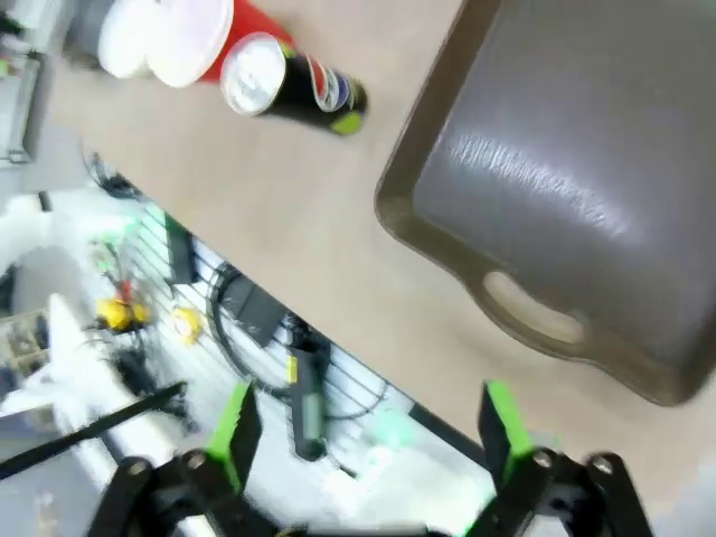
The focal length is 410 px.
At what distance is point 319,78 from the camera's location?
0.825 feet

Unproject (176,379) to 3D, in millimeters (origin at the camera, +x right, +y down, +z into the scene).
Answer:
(-390, 213, 766)

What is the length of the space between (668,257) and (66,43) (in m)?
0.963

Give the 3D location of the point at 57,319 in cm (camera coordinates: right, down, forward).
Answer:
(-85.1, 11.7, 90.1)

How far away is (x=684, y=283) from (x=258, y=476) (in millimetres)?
741

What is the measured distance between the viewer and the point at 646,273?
0.787ft

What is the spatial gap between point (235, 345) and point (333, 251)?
0.374 meters

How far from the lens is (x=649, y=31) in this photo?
0.666 ft

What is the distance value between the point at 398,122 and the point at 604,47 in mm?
174

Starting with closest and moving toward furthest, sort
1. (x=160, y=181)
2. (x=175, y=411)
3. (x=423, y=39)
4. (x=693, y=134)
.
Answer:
(x=693, y=134), (x=423, y=39), (x=160, y=181), (x=175, y=411)

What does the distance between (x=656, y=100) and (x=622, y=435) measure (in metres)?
0.256

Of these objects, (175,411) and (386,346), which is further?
(175,411)

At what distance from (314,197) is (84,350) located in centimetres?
84.4

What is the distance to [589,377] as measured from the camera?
0.272 m

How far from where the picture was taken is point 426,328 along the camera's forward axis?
331mm

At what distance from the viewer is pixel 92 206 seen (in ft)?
2.241

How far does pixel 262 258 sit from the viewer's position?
40.1cm

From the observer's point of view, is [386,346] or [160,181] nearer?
[386,346]

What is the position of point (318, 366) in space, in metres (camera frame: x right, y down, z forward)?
(-0.064, 0.125, 0.560)

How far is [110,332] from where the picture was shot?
2.390 ft

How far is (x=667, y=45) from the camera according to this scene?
7.83 inches

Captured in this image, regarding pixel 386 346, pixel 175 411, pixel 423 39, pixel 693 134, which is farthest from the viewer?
pixel 175 411

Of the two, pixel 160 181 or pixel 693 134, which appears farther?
pixel 160 181
